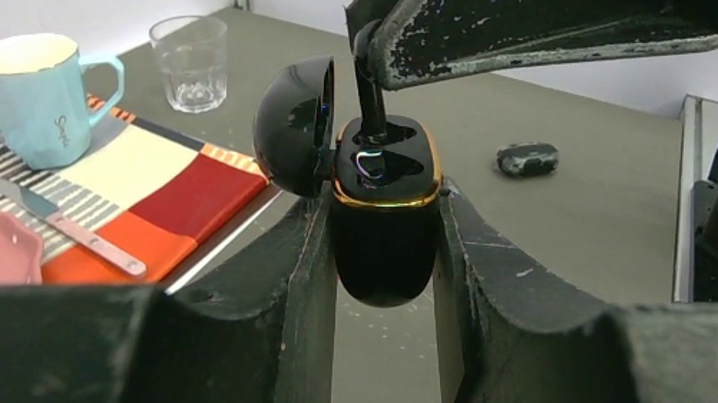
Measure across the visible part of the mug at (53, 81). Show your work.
Real size ~ 12.1 cm
Opposite edges: (33, 34), (84, 153)
Apparent size = sqrt((84 - 33)**2 + (153 - 34)**2) = 129 px
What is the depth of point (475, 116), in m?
0.667
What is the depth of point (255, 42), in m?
0.820
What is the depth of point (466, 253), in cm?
9.2
